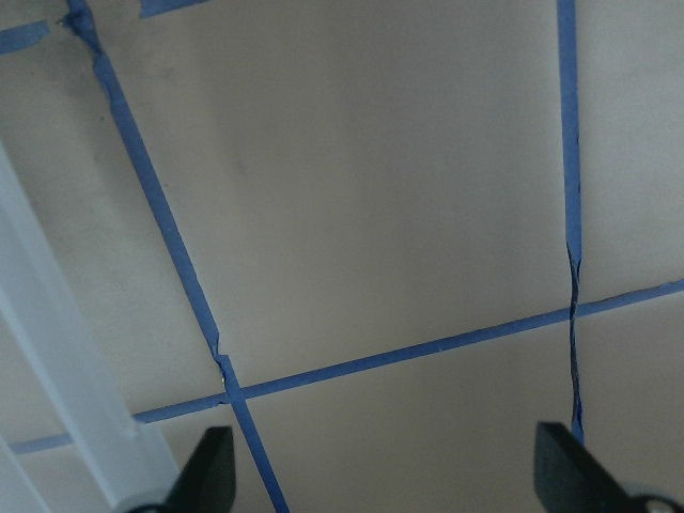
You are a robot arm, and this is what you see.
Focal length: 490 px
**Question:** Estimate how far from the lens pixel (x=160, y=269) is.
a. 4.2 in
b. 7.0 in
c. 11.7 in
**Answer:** c

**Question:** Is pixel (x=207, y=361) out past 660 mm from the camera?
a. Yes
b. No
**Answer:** b

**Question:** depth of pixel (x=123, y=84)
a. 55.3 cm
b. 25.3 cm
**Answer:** b

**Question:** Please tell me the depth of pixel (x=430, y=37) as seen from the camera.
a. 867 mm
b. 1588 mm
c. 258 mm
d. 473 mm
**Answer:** c

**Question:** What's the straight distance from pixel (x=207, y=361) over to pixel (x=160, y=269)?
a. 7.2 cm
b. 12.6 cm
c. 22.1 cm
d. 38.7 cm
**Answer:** a

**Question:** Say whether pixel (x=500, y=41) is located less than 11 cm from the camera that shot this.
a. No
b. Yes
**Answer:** a

